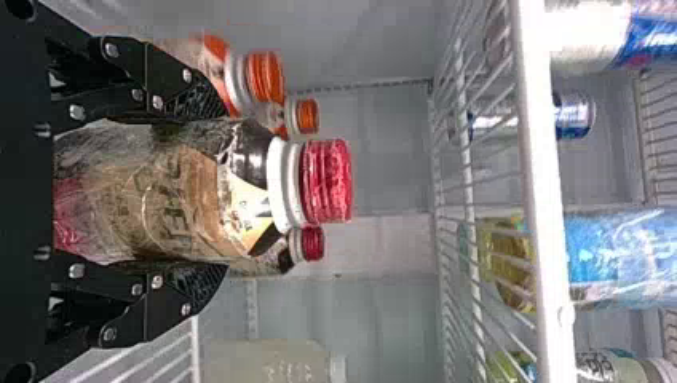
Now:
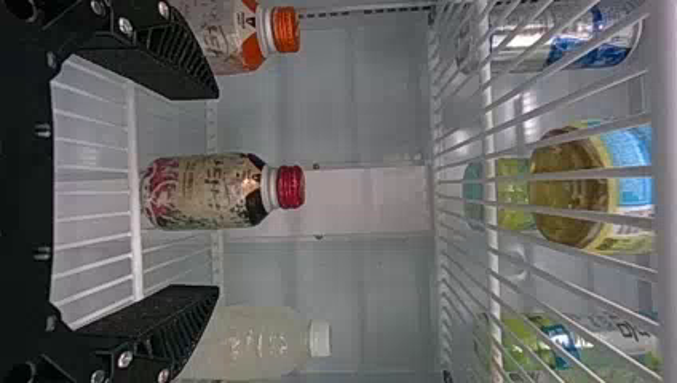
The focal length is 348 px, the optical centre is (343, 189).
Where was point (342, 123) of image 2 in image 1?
[356, 176]
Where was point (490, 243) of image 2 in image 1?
[474, 293]
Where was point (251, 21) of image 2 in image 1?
[281, 115]
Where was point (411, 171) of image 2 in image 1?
[416, 218]
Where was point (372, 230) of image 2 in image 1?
[384, 269]
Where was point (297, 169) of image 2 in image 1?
[318, 229]
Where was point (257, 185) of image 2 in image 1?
[287, 244]
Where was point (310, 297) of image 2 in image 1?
[331, 328]
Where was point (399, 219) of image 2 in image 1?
[407, 260]
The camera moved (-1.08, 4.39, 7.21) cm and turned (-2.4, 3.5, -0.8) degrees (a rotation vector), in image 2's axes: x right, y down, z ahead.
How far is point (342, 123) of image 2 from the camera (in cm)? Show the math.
In image 1: (356, 176)
Lens distortion: small
Without the rotation = (356, 176) rotated by (2.4, -3.5, 0.8) degrees = (335, 161)
Disparity in y = 161 - 123 = 38 px
Pixels from centre = 161 - 189 = -28 px
Depth = (focal length * move down - pixels from centre * move ahead) / disparity = (348 * 4.39 - (-28) * 7.21) / 38 = (1527.72 - (-201.88)) / 38 = 1729.6 / 38 = 45.5 cm
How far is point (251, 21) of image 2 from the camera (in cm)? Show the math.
In image 1: (281, 115)
Lens distortion: small
Without the rotation = (281, 115) rotated by (2.4, -3.5, 0.8) degrees = (259, 98)
Disparity in y = 98 - 21 = 77 px
Pixels from centre = 98 - 189 = -91 px
Depth = (focal length * move down - pixels from centre * move ahead) / disparity = (348 * 4.39 - (-91) * 7.21) / 77 = (1527.72 - (-656.11)) / 77 = 2183.83 / 77 = 28.4 cm
